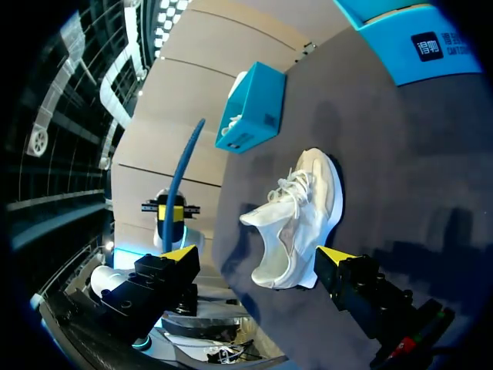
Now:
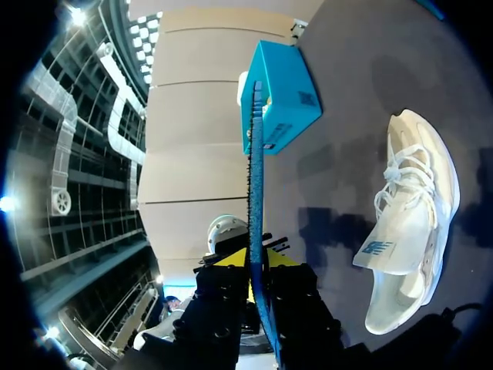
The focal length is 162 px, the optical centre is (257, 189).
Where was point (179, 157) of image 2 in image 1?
[160, 131]
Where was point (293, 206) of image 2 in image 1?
[239, 201]
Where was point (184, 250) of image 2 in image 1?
[140, 218]
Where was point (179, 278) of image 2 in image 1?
[130, 246]
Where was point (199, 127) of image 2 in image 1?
[187, 109]
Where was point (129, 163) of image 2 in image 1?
[110, 120]
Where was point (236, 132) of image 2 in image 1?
[217, 123]
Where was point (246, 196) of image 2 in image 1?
[207, 182]
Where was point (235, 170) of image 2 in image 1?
[205, 157]
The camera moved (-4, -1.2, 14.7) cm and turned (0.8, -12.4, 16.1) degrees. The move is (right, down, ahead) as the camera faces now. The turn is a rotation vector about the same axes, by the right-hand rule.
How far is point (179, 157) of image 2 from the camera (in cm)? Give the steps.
Match in image 1: (160, 131)
Lens distortion: too large to triangulate
Depth ≈ 159.9 cm
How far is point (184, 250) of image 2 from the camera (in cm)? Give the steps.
Match in image 1: (140, 218)
Lens distortion: too large to triangulate
Depth ≈ 166.2 cm
